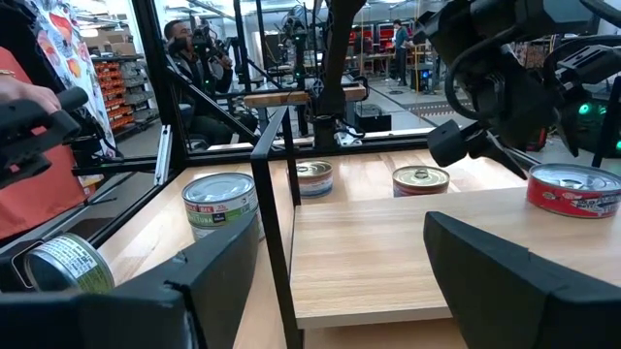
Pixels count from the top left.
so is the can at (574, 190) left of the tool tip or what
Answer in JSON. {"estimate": false}
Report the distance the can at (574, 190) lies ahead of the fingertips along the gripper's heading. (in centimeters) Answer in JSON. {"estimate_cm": 21.2}
